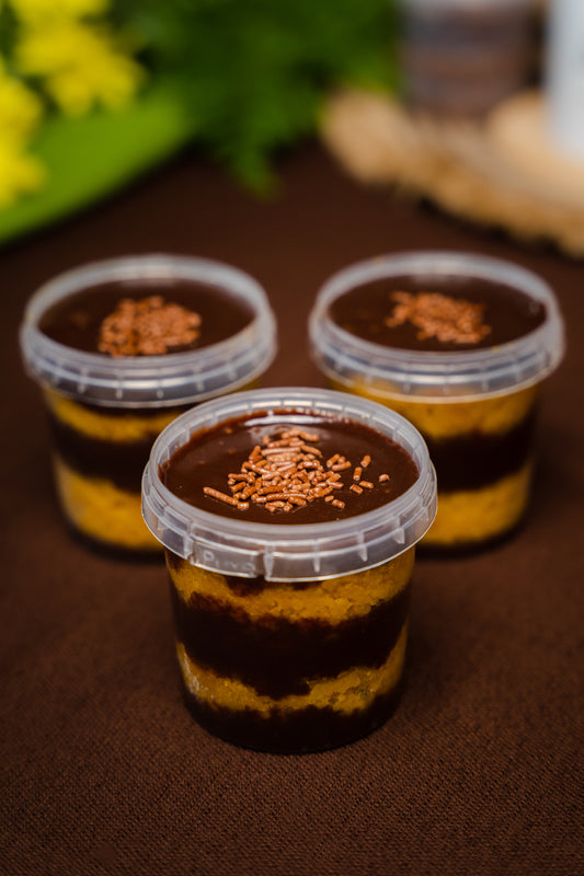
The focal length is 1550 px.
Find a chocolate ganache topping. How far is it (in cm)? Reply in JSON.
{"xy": [289, 469], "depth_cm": 37.8}
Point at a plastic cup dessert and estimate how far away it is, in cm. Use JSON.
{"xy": [290, 562], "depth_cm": 35.2}
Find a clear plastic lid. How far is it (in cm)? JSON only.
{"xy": [289, 539], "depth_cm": 35.2}
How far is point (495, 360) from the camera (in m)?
0.42
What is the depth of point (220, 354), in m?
0.43
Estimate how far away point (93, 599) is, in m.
0.44
